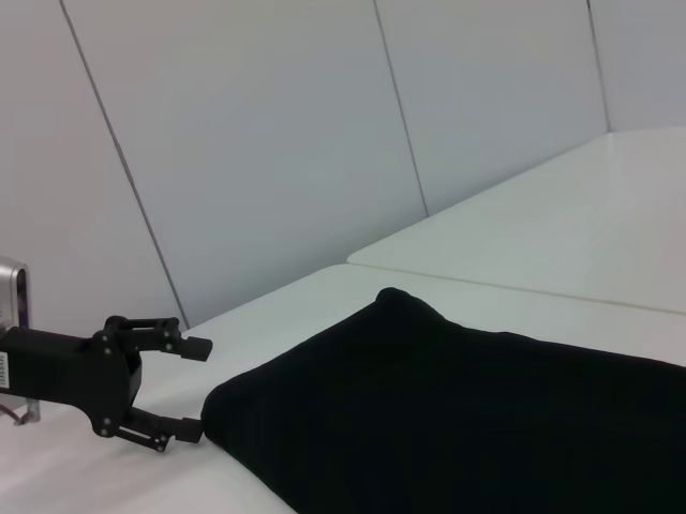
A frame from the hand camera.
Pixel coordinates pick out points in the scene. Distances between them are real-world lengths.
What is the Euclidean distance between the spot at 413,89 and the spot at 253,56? The spot at 413,89 and the spot at 253,56 sit about 24.3 cm from each other.
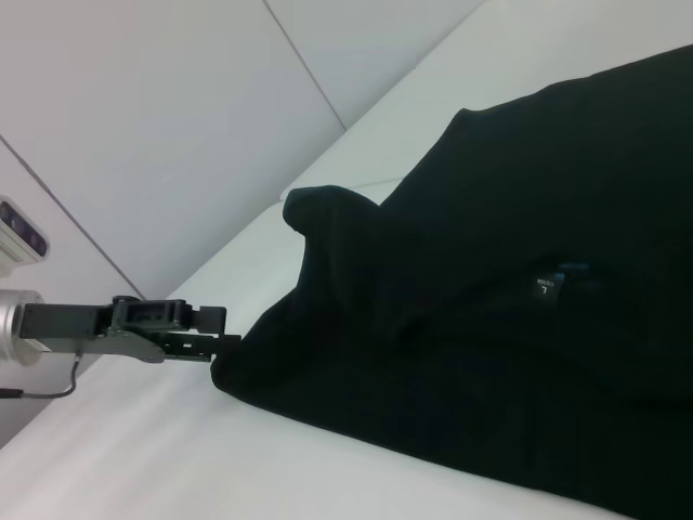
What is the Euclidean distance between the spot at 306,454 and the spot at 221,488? The spot at 306,454 and the spot at 221,488 sit about 6.6 cm from each other.
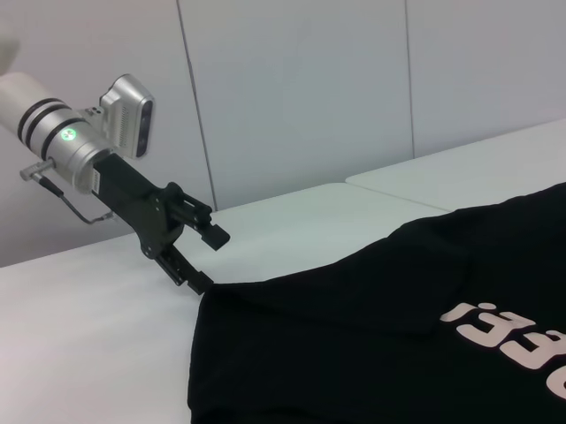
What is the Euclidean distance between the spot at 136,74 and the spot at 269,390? The spot at 136,74 and the spot at 269,390 sit about 57.7 cm from each other.
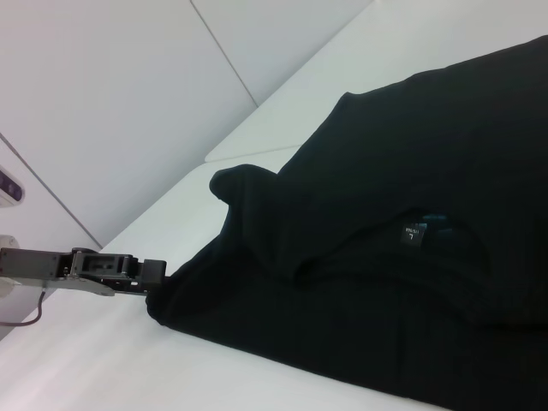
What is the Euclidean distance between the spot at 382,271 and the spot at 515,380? The spot at 382,271 and the spot at 515,380 sit about 12.5 cm from each other.
